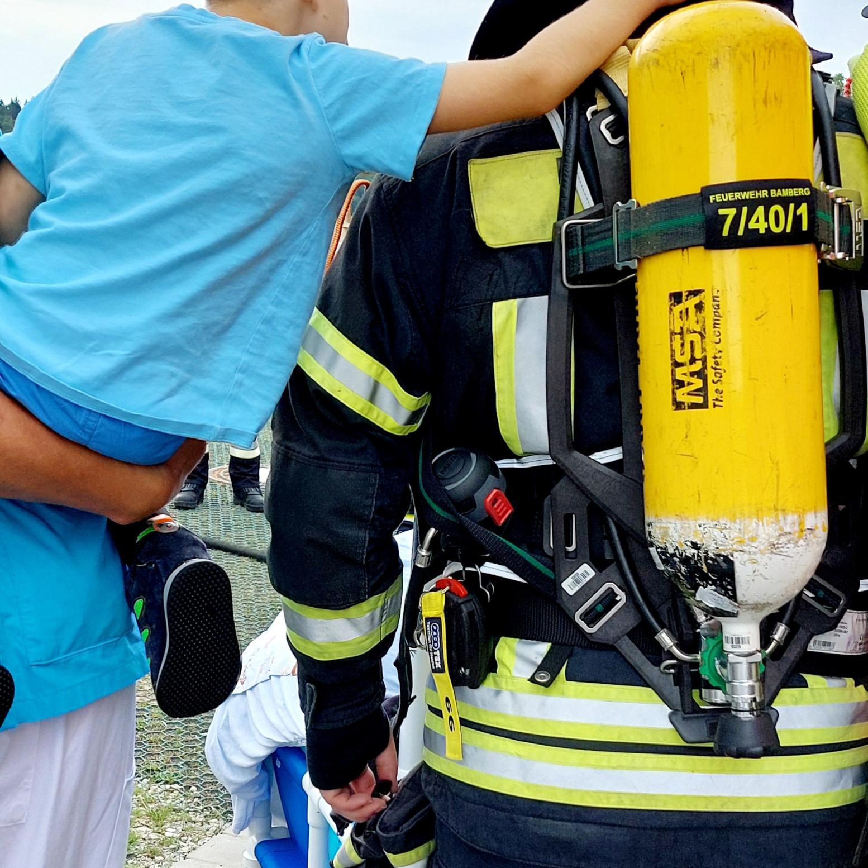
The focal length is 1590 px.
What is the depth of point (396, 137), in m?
1.58
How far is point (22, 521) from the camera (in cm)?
165.9
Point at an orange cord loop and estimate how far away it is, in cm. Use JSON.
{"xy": [343, 219], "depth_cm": 194.6}
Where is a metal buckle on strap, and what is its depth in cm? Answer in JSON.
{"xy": [615, 243], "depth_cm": 146.5}
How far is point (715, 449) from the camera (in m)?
1.40
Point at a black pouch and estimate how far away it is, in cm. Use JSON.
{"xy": [465, 633], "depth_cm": 157.0}
